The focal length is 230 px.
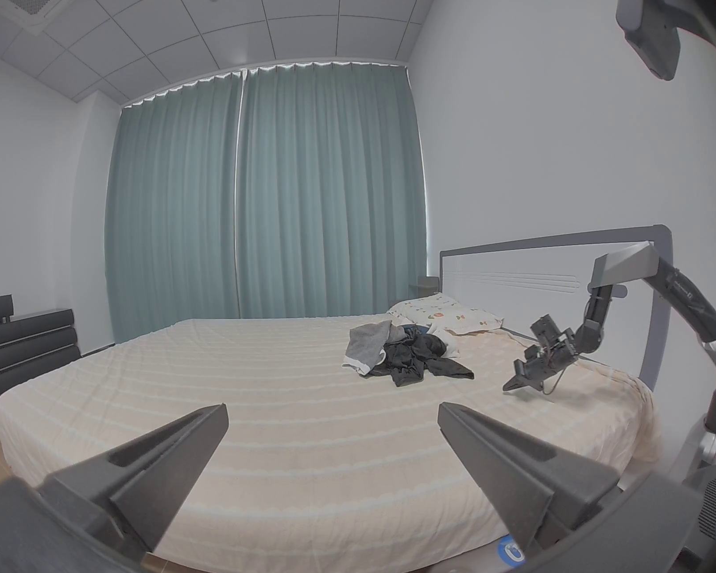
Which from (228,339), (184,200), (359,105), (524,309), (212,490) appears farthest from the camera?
(359,105)

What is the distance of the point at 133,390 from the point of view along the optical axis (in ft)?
1.500

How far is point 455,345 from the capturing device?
835 mm

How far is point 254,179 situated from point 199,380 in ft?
5.919

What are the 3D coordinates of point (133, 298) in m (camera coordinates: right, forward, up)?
(-2.289, 1.705, -0.097)

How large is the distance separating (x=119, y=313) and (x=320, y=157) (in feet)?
8.688

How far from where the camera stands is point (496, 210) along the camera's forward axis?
1132 mm

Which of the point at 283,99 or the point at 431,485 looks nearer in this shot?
the point at 431,485

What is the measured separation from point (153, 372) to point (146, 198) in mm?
2122

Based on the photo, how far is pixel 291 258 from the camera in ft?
6.302

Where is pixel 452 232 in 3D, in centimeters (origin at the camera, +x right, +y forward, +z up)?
(69.1, 161.0, 38.9)

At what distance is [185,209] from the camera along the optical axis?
5.701 ft

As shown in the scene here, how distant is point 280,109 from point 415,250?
1.856 m

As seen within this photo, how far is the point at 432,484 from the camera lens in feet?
0.953

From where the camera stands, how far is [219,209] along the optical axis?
1790 millimetres

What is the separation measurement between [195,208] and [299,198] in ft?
3.259

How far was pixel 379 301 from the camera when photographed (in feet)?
6.861

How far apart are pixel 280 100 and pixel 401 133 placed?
1208mm

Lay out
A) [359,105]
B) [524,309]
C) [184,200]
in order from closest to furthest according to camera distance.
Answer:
[524,309] → [184,200] → [359,105]

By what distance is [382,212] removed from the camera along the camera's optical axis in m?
2.017

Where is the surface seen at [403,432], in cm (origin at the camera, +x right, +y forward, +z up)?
(10.2, 42.9, -30.3)

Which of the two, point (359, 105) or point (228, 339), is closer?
point (228, 339)
